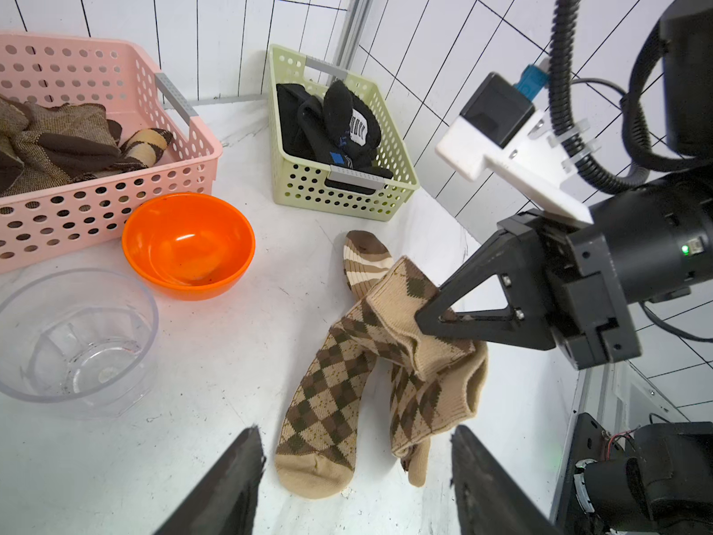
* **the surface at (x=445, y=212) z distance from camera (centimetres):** 59
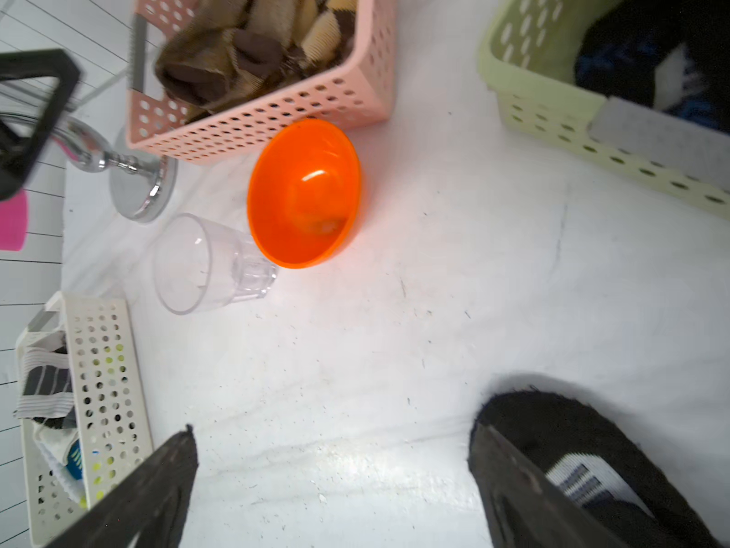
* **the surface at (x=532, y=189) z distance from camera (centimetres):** 23
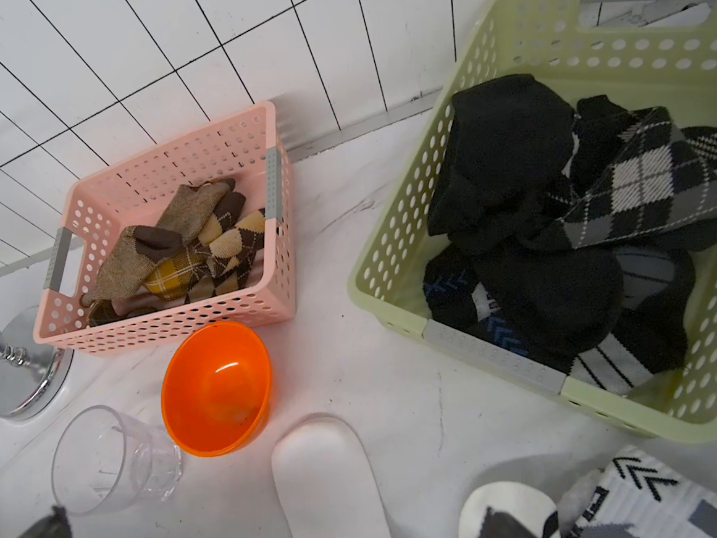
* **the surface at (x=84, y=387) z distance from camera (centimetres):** 44
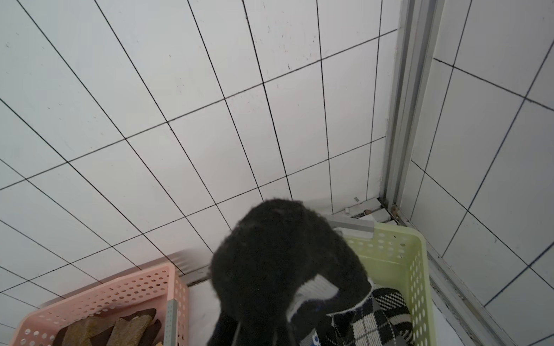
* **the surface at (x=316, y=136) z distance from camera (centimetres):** 38
